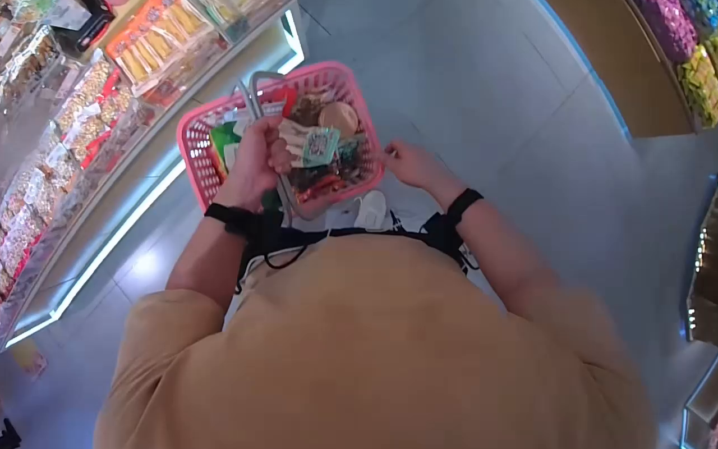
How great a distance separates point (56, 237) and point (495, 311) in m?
1.197

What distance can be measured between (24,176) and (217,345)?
995 millimetres

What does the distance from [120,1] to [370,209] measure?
1.197 metres

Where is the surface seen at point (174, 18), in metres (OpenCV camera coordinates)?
(-0.470, -0.535, 0.686)

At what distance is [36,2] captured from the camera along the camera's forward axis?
1.228 feet

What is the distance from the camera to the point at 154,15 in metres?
0.680

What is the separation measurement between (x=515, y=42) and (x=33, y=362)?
3.429 metres

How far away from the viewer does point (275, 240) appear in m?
0.553

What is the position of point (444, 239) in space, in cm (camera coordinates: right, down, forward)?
(13.6, 2.6, 54.1)

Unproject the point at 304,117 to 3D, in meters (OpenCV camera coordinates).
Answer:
(-0.120, -0.238, 0.739)

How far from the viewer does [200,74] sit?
814 mm

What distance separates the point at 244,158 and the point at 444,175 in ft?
1.019

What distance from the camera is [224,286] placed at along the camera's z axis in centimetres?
43.1

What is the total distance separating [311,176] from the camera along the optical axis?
2.323ft

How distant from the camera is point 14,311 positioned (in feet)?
2.611

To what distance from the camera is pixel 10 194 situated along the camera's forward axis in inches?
26.00

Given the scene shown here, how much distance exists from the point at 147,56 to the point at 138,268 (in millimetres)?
1208

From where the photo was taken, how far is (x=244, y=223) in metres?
0.487
